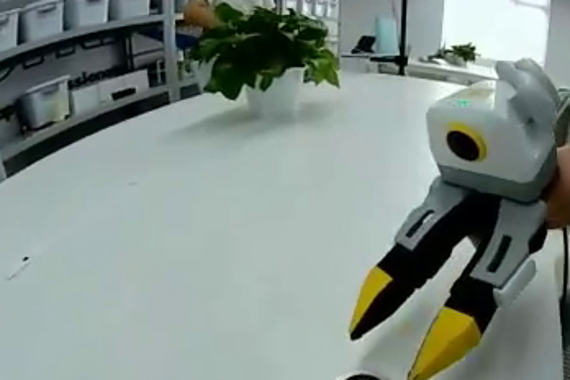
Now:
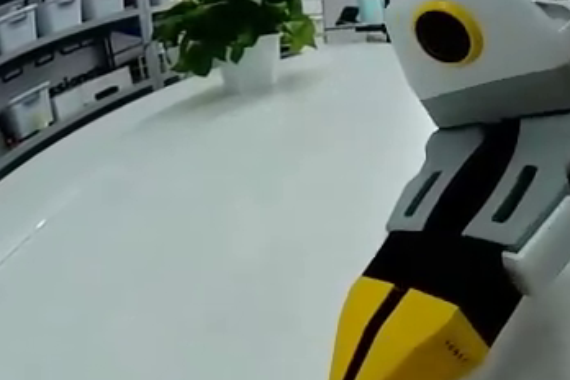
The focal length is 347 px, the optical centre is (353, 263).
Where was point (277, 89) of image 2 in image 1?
[297, 117]
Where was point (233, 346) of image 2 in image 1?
[281, 333]
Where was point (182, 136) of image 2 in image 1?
[215, 156]
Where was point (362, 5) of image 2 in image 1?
[379, 36]
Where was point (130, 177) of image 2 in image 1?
[170, 189]
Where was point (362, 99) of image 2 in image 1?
[376, 138]
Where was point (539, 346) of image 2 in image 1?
[501, 349]
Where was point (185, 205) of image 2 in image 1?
[229, 222]
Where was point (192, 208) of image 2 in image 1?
[235, 225]
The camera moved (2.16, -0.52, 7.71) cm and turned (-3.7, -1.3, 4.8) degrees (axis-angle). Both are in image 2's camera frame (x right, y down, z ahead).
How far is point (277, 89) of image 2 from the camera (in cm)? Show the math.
Same point in image 1: (297, 117)
Lens distortion: too large to triangulate
Estimated depth ~ 67.1 cm
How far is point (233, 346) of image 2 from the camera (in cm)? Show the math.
Same point in image 1: (281, 333)
Lens distortion: too large to triangulate
Estimated depth ~ 17.5 cm
